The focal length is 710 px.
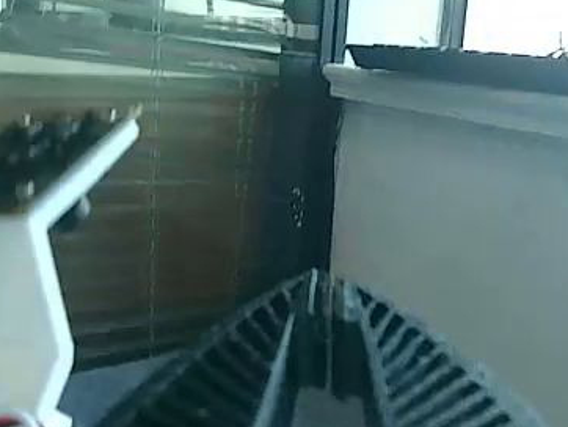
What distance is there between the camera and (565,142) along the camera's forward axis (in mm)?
513

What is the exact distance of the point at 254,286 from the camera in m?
0.765

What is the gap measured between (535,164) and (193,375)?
1.614 ft

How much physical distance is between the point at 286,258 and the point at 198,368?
2.199ft

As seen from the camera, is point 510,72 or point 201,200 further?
point 201,200

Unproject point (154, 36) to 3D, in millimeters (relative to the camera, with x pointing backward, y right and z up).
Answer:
(-652, -116, 160)

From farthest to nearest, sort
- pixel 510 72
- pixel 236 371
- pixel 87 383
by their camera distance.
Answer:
pixel 87 383 > pixel 510 72 > pixel 236 371

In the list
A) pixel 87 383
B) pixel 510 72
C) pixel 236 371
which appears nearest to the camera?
pixel 236 371

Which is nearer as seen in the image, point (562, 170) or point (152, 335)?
point (562, 170)

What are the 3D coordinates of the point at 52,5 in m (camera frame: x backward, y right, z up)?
(-0.610, -0.190, 0.173)

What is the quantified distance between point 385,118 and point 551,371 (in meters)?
0.280

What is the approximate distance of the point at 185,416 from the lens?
0.316ft

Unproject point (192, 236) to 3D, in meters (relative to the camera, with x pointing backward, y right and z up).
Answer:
(-0.715, -0.088, -0.022)

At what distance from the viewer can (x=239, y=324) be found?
0.375 feet

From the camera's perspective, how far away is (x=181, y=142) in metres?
0.683

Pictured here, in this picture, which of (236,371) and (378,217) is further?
(378,217)

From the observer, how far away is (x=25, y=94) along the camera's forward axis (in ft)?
2.025

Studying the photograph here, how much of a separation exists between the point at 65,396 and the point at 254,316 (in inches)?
21.96

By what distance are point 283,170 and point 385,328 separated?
2.079 feet

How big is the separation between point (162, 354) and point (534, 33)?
0.503 metres

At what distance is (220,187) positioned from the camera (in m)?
0.716

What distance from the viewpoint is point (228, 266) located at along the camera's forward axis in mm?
745

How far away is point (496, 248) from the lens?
1.939 ft
